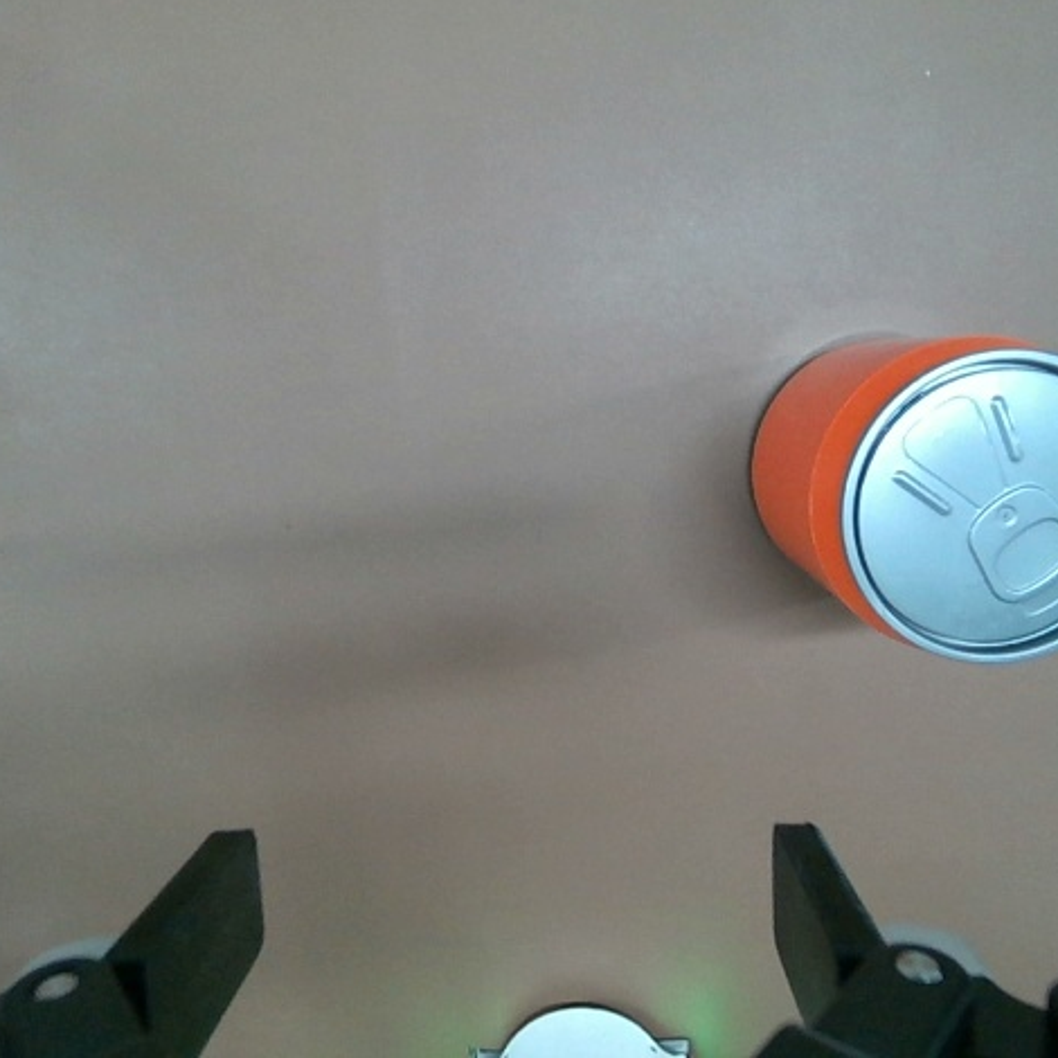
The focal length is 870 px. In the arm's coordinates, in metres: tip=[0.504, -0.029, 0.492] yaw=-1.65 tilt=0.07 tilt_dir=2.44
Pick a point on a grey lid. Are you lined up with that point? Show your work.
Grey lid: pixel (1002, 494)
Where the gripper would land: (579, 489)
Error right in the picture ~ 0.224 m
Error up in the picture ~ 0.023 m
Picture right, in the arm's axes = (cos(yaw), sin(yaw)) = (cos(-1.65), sin(-1.65)) = (-0.079, -0.997)
Picture up, in the arm's axes = (-sin(yaw), cos(yaw)) = (0.997, -0.079)
Move = error right * picture right + error up * picture up = 0.224 * (-0.079, -0.997) + 0.023 * (0.997, -0.079) = (0.005, -0.225) m
Goal = tip + move = (0.504, -0.029) + (0.005, -0.225) = (0.509, -0.254) m
Distance to move = sqrt(0.005**2 + (-0.225)**2) = 0.225 m
Lined up (within 0.02 m)? 0.225 >= 0.02, so no
